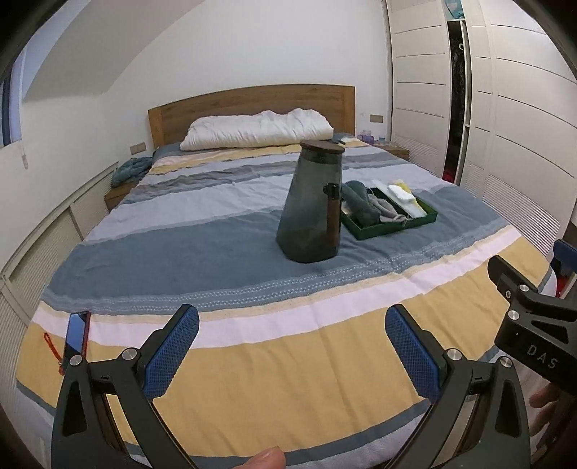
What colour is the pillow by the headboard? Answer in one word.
White
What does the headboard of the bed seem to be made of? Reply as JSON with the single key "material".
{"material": "wood"}
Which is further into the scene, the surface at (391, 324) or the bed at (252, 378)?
The bed at (252, 378)
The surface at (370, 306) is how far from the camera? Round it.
About 0.3 m
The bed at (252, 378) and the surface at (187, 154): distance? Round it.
About 1.4 m
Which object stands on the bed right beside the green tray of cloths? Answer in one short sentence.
A tall, dark grey tapered container stands next to the tray.
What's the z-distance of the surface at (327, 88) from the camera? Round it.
About 1.6 m
